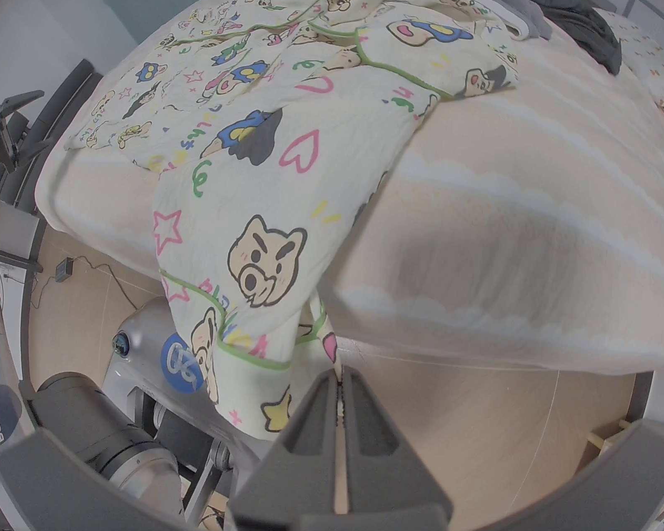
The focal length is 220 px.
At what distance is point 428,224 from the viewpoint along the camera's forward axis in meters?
0.10

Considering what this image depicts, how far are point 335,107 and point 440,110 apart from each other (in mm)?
71

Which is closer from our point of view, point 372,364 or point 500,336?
point 500,336

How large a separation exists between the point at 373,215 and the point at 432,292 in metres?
0.05

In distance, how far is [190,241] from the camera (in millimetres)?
109

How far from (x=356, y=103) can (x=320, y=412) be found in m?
0.14

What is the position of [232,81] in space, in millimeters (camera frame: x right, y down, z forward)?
(-86, -158, 139)

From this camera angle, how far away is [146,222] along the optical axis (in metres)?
0.14

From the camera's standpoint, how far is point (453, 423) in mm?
412

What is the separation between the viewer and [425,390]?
44.6 cm

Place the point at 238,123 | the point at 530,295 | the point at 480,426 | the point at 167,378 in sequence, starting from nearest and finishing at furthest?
the point at 530,295 → the point at 238,123 → the point at 167,378 → the point at 480,426

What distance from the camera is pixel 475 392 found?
16.69 inches

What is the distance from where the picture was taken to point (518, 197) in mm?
95

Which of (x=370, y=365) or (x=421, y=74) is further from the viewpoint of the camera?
(x=370, y=365)

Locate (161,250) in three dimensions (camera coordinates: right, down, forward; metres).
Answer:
(-0.106, -0.008, 0.113)

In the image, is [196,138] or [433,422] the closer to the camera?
[196,138]

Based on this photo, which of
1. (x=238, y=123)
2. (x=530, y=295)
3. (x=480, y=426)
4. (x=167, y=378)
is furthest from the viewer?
(x=480, y=426)

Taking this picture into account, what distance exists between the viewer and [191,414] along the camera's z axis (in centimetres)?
27.3

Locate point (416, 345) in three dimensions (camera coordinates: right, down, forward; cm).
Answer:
(5.1, 4.8, 12.1)

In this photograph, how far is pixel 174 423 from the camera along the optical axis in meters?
0.29

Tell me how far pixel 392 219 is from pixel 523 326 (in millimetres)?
99

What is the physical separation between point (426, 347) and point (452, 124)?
13.8 centimetres

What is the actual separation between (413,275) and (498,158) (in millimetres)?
90
